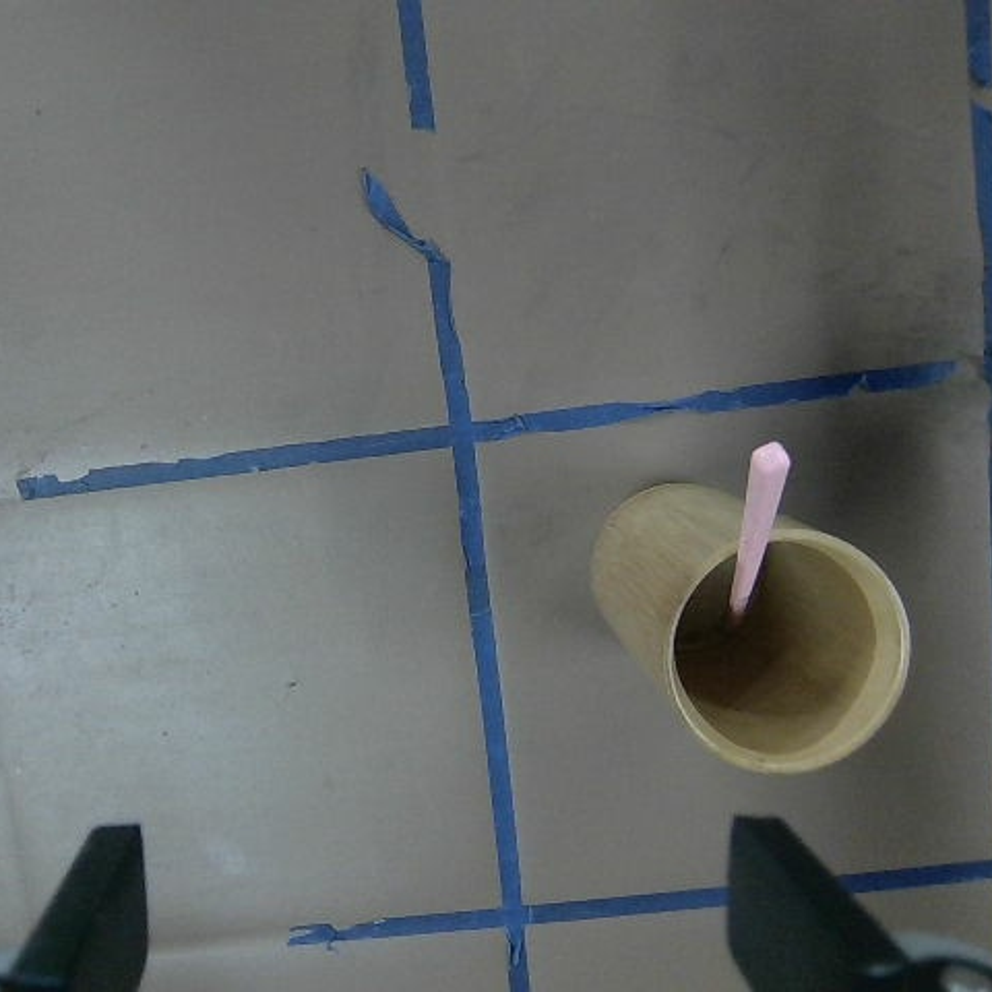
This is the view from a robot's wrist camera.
Q: With the gripper opened to 100 millimeters, will the cup fit between the fingers? Return a boolean.
A: True
